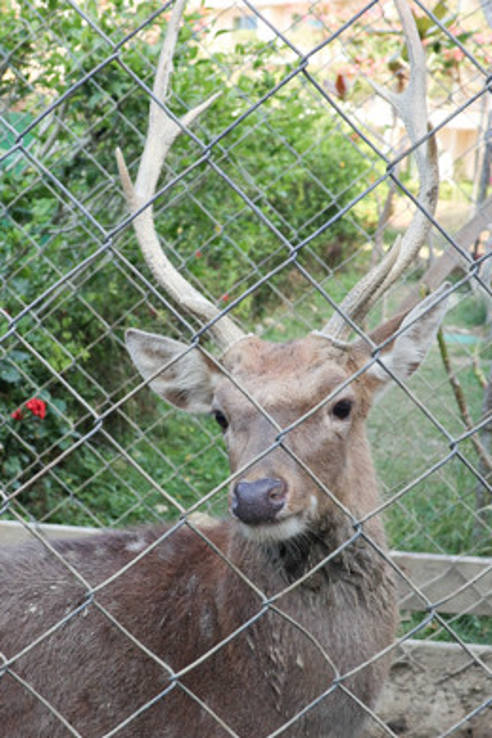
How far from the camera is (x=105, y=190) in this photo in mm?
5668

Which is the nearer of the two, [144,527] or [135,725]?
[135,725]

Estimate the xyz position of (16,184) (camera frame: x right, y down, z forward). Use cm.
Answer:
(-114, -91, 519)

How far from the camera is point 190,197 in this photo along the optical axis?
586 cm

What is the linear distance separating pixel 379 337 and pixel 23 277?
273 cm

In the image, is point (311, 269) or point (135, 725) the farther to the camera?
point (311, 269)

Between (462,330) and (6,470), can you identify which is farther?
(462,330)

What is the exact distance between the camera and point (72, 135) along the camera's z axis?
17.2ft

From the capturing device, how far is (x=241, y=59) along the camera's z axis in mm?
6955

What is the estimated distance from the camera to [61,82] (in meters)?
5.30

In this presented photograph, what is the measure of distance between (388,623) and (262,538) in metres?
0.66

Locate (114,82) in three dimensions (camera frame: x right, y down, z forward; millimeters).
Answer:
(-699, -1516, 5602)

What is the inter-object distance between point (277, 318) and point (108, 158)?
5.07 m

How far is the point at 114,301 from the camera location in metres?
6.80

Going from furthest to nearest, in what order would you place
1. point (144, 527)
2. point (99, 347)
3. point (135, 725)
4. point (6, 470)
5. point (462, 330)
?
point (462, 330), point (99, 347), point (6, 470), point (144, 527), point (135, 725)

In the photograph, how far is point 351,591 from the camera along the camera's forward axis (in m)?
3.10

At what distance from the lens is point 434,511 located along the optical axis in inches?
220

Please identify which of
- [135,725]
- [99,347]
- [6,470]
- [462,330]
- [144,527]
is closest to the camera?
[135,725]

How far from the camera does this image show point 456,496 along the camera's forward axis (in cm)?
542

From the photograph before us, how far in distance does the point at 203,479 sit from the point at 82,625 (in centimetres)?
381

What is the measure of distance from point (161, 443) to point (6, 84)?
2810 millimetres

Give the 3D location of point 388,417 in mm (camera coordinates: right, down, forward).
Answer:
(1040, 355, 7628)

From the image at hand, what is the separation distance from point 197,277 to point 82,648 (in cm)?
392
